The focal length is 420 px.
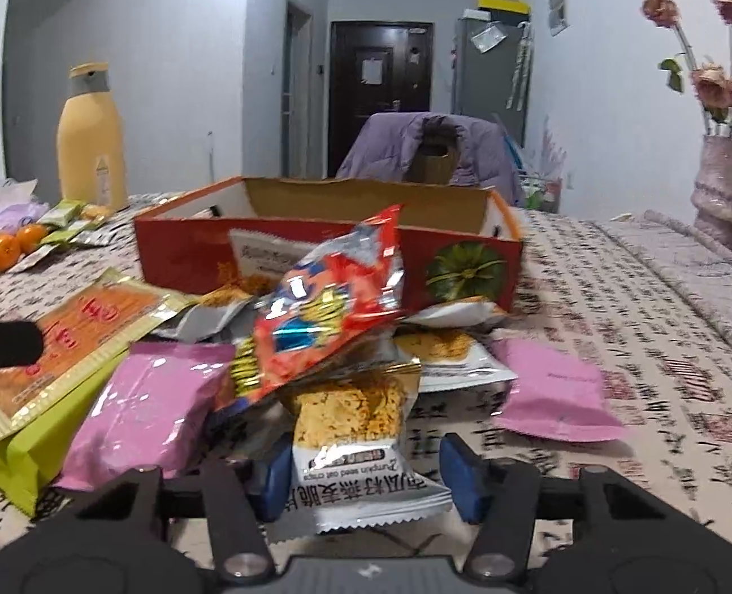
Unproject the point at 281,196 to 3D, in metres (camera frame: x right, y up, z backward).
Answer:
(-0.108, 0.132, -0.529)

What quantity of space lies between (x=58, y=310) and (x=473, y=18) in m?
3.273

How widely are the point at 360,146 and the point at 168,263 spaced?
109.7 centimetres

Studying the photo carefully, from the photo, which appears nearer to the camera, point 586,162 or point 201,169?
point 586,162

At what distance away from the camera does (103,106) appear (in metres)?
0.617

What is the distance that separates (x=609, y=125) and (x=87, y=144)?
1.663 m

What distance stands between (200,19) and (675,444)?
330.2cm

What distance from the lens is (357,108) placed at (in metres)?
4.514

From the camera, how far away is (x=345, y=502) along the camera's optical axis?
0.374 feet

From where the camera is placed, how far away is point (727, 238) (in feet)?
1.773

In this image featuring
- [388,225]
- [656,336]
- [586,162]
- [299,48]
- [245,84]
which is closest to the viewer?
[388,225]

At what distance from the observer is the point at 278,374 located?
0.167m

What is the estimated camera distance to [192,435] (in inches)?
6.41

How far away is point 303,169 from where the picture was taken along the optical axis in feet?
13.862

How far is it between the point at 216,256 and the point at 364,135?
3.677 ft

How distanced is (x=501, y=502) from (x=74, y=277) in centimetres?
48.6

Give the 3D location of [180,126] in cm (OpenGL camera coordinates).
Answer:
(-134.5, 127.5, -269.2)

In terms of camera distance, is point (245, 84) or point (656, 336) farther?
point (245, 84)

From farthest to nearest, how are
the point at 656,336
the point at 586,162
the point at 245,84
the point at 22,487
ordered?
1. the point at 245,84
2. the point at 586,162
3. the point at 656,336
4. the point at 22,487

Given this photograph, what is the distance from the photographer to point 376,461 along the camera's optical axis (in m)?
0.115

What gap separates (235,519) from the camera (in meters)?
0.065

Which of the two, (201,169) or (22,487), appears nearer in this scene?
(22,487)

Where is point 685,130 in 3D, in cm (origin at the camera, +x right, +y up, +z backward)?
(84.9, 48.1, -82.5)
